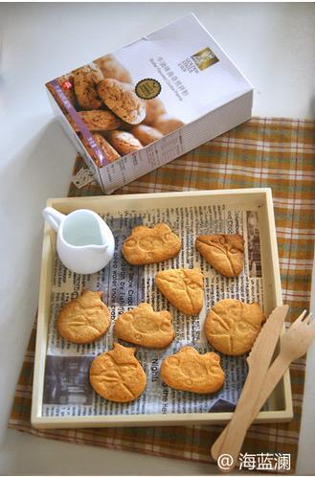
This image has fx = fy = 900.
> Before the grasp: does the white ceramic pitcher near (x=81, y=239) fit within a 18 centimetres grip aperture?
A. No B. Yes
B.
> Before I go further, how long is the golden brown cookie near (x=192, y=371)?
A. 6 centimetres B. 4 centimetres C. 10 centimetres D. 2 centimetres
A.
